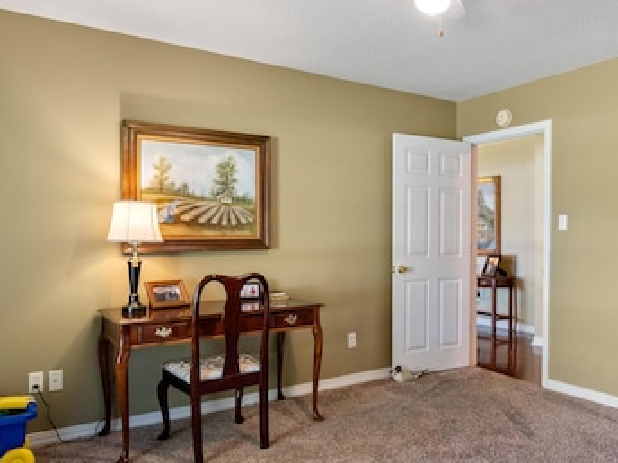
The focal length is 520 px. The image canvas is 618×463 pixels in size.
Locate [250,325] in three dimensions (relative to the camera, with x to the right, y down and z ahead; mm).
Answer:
(-318, 549, 3067)

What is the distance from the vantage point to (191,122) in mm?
3593

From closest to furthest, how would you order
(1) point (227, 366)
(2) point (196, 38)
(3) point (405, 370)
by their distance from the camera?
(1) point (227, 366), (2) point (196, 38), (3) point (405, 370)

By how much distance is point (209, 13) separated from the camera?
303 centimetres

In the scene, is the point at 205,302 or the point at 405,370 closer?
the point at 205,302

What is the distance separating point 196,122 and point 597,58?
110 inches

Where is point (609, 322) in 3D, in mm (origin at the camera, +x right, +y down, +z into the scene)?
(2129, 642, 3384)

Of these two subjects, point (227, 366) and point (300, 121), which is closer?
point (227, 366)

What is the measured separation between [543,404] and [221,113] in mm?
3012

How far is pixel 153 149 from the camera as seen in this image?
135 inches

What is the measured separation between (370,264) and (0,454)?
8.62ft

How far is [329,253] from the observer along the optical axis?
13.3 feet

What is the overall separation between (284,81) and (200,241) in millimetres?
1341

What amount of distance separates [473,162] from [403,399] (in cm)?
223

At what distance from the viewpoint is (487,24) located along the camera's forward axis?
2942mm

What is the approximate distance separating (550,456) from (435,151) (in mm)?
2627

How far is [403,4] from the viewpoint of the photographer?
2.74 meters

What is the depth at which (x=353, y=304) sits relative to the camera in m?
4.15

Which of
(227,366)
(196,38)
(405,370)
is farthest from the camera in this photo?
(405,370)

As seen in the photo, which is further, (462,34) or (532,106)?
(532,106)

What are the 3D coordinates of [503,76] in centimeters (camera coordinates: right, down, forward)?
(153, -121, 389)

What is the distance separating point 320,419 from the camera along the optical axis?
3.32 meters

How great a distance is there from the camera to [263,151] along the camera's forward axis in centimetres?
378
